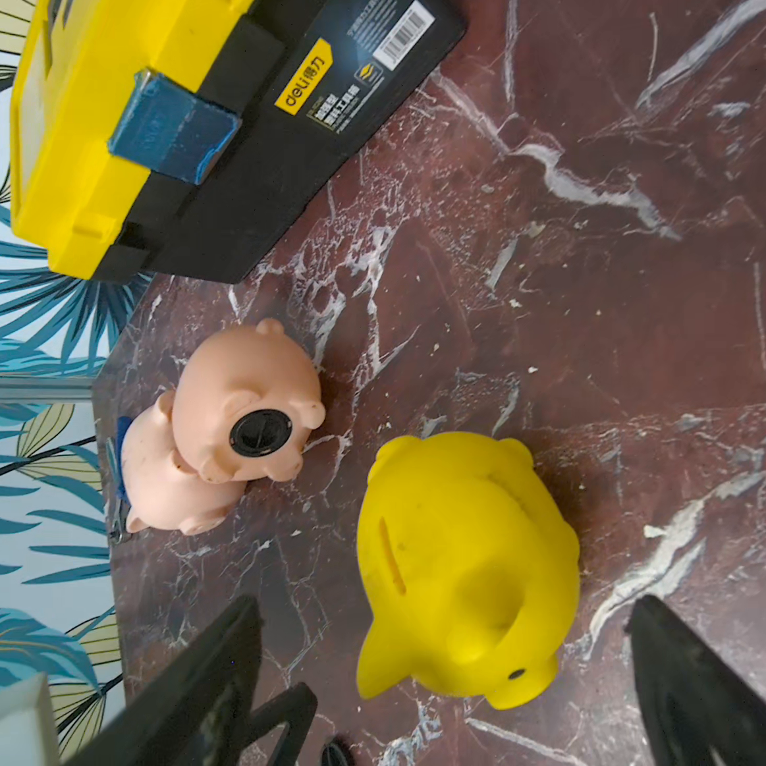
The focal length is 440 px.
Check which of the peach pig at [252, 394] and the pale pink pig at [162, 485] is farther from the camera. the pale pink pig
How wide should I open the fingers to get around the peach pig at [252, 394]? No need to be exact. about 11 cm
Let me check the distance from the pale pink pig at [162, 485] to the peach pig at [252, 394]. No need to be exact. about 15 cm
